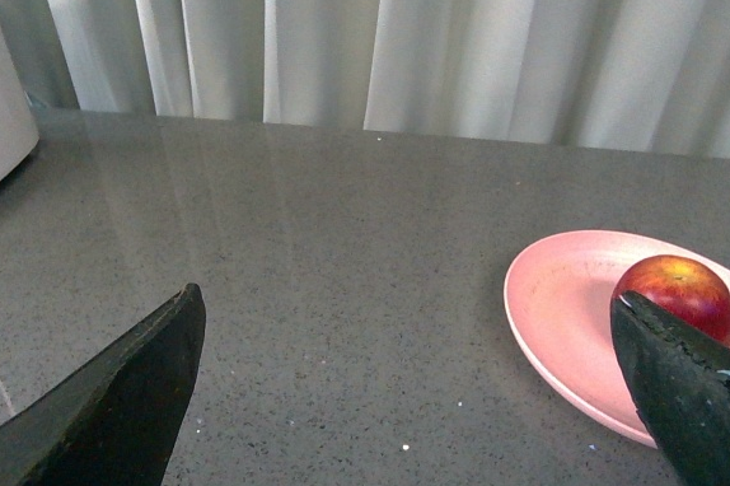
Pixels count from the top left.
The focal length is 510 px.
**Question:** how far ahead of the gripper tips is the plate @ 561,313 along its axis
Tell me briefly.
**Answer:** About 24.3cm along the axis.

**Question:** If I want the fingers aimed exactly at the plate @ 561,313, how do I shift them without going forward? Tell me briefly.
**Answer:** Move 16.4cm to the right and 22.7cm down to align with the plate @ 561,313.

